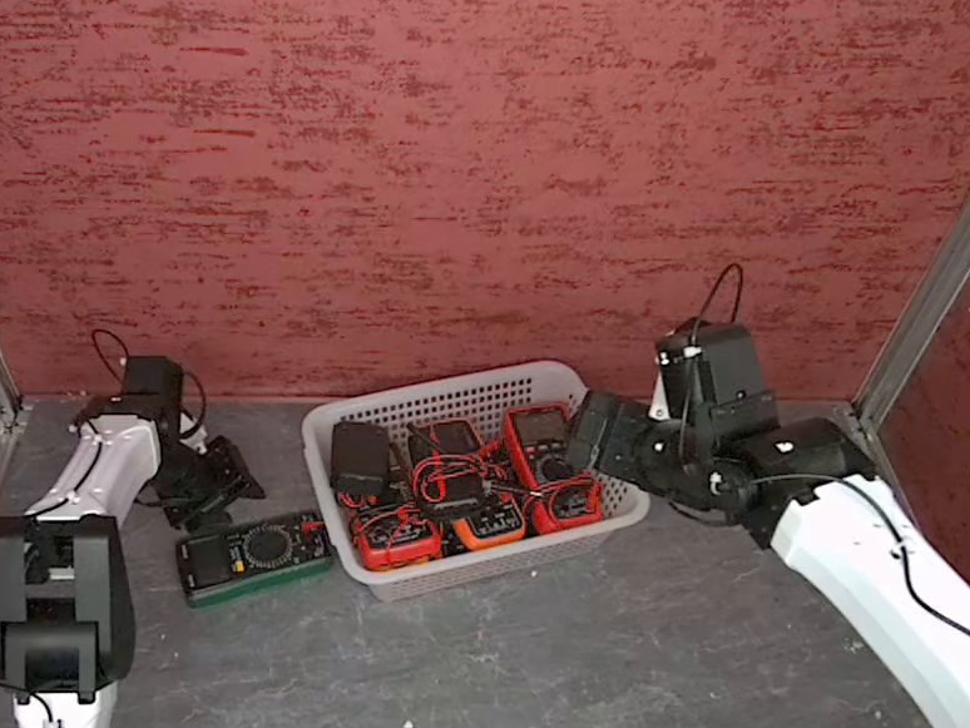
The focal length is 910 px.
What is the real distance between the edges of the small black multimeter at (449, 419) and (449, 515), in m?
0.126
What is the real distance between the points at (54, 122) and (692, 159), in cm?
68.5
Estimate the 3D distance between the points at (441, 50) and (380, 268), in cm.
27.4
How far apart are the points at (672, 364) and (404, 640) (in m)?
0.481
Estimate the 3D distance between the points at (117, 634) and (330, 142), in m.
0.577
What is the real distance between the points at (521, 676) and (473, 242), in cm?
50.3
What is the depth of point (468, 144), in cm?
97.3
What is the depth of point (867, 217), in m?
1.051
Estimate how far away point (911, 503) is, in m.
1.189
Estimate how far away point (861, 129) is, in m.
0.965
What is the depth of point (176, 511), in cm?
100.7
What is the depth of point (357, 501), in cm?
101.3
